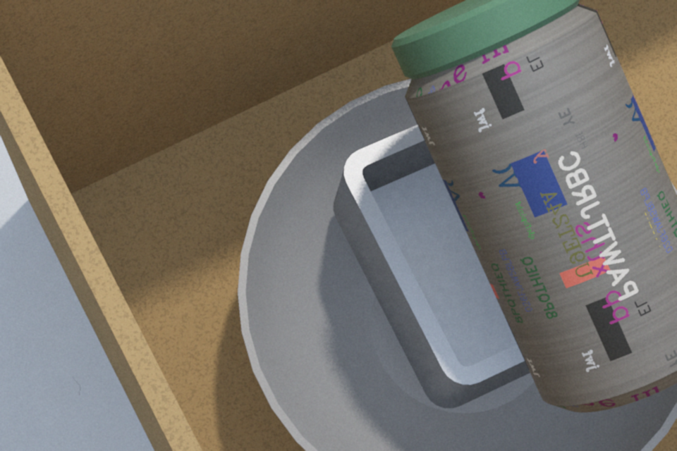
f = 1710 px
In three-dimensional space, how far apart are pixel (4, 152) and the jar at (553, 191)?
277 millimeters

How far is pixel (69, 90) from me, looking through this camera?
642 millimeters

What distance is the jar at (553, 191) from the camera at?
568 millimeters

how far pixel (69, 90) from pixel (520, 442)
227 millimeters

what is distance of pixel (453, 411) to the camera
700 millimeters

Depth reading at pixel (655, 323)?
576 millimeters

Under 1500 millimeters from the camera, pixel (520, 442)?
yes

